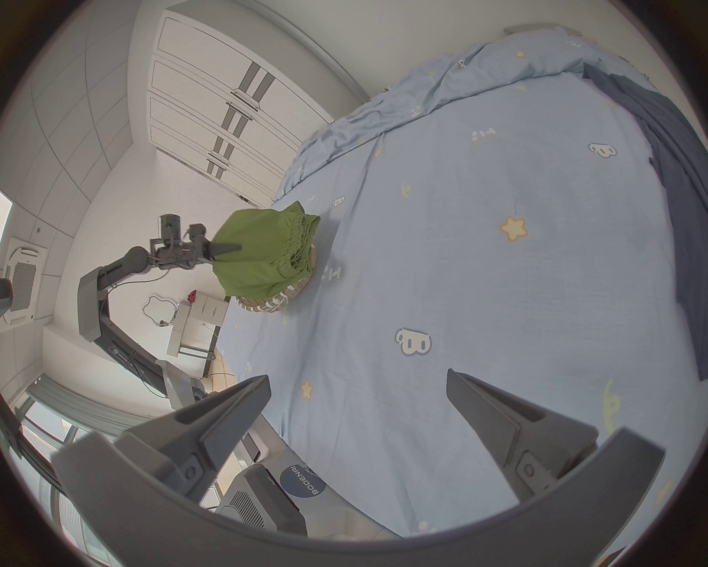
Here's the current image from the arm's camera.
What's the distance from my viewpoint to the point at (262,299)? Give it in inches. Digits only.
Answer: 17
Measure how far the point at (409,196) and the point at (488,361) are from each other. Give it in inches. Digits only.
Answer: 12
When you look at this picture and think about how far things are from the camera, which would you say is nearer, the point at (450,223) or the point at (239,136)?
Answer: point at (450,223)
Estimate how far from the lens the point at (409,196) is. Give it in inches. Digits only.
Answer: 14
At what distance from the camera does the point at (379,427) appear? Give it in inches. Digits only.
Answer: 9
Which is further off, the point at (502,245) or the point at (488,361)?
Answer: point at (502,245)
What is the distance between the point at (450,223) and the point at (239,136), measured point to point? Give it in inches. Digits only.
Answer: 71
